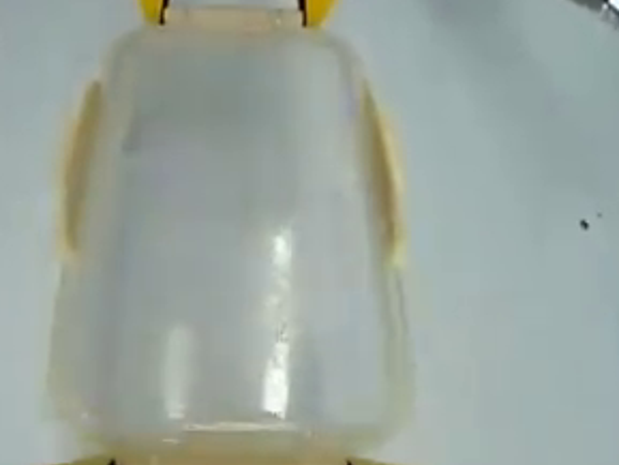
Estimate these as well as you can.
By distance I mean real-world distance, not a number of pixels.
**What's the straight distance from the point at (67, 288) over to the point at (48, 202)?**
The distance is about 5.8 centimeters.

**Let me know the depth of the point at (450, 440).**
Around 23.3 centimeters.

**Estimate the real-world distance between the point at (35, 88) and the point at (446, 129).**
Around 30.6 centimeters, point to point.

